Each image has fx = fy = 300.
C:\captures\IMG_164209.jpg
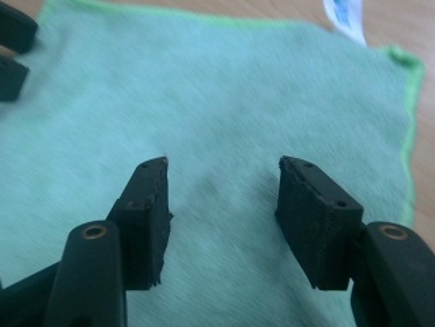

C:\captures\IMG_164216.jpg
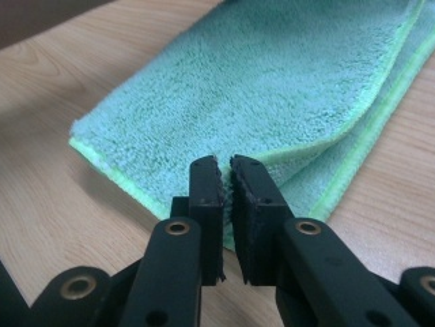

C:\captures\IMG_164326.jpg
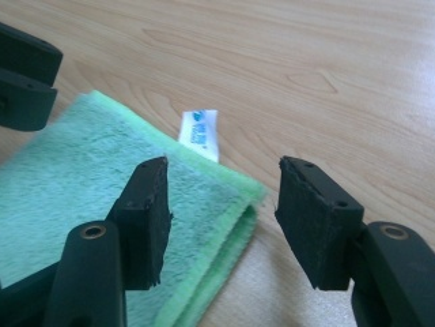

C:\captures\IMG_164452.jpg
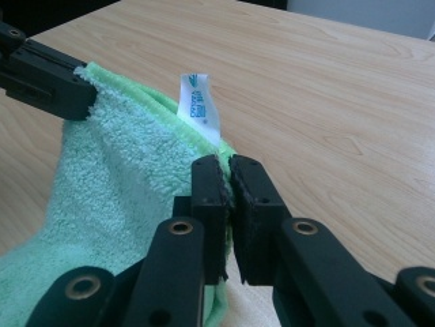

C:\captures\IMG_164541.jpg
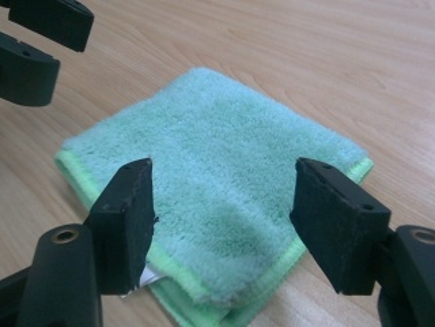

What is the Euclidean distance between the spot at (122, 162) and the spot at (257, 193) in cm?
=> 7.0 cm
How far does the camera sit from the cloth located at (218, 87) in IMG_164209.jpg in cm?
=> 16.5 cm
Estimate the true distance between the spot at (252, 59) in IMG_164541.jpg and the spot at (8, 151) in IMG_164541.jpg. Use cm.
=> 20.4 cm
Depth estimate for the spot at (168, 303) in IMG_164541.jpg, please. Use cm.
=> 12.3 cm
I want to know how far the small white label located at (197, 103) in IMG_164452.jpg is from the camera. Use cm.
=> 10.3 cm
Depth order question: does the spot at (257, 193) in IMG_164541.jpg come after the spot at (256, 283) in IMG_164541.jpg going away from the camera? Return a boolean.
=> true
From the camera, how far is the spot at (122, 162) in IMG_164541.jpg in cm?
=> 15.1 cm
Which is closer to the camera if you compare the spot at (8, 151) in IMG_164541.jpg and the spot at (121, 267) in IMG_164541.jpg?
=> the spot at (121, 267) in IMG_164541.jpg
